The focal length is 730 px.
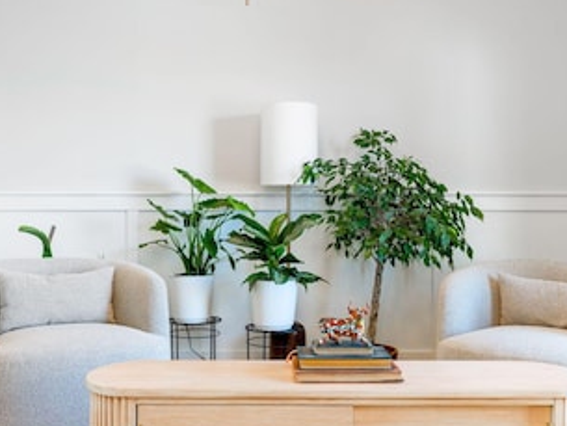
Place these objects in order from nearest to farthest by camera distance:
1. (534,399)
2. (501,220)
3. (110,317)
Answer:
(534,399)
(110,317)
(501,220)

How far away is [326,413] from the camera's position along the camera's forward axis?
2.06 metres

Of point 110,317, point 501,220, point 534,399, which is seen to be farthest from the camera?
point 501,220

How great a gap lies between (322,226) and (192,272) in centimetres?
81

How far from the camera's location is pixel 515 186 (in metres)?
4.31

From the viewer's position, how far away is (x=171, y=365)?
237 cm

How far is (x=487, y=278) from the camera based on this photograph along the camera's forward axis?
3429 millimetres

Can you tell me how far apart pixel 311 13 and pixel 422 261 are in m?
1.60

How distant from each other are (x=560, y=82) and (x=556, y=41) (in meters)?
0.25

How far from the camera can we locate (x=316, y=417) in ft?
6.75

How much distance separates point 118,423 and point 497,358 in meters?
1.49

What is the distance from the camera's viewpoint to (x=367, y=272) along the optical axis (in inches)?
170

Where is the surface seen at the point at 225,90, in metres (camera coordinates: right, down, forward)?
(-0.34, -0.73, 4.32)

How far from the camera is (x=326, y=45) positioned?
432 centimetres

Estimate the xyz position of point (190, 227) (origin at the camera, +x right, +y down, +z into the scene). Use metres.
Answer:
(-0.52, 0.08, 4.10)

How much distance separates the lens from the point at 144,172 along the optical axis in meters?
4.31

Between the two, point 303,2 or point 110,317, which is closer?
point 110,317

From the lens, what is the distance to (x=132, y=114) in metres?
4.32

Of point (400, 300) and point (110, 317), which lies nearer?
point (110, 317)

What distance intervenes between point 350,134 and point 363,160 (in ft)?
1.25

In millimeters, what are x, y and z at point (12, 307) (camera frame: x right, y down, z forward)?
(-1154, 403, 3161)

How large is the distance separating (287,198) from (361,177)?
1.74 feet

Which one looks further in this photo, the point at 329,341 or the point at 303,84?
the point at 303,84
